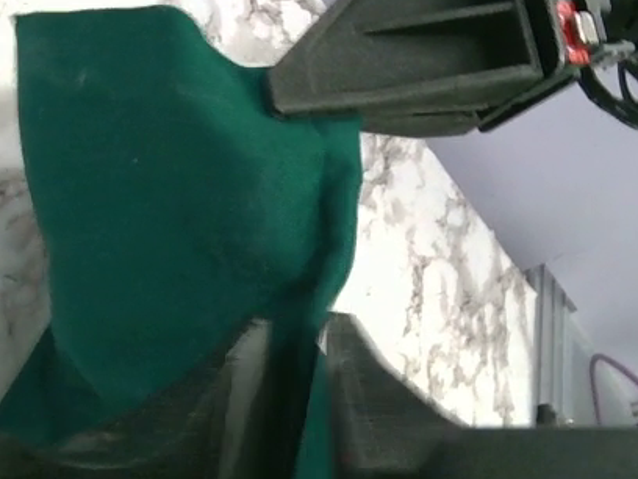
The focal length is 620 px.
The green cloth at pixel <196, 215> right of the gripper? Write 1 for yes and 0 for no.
0
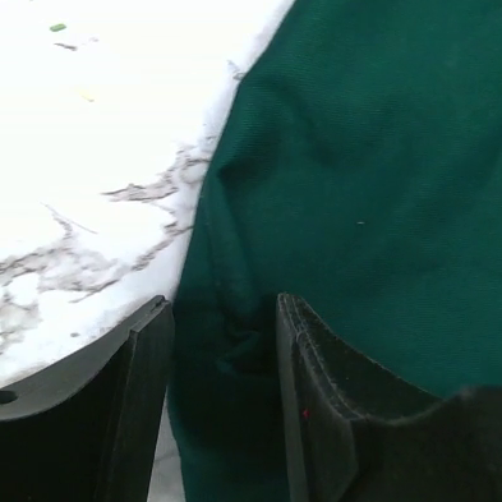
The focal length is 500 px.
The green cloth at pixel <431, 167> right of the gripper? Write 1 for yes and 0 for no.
1
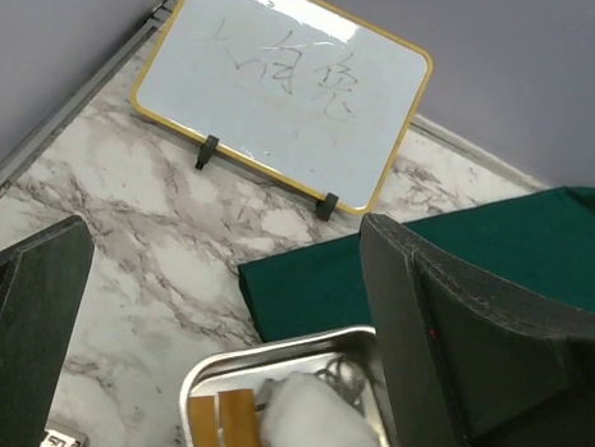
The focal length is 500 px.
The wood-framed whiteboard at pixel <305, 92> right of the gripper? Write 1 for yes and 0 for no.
1
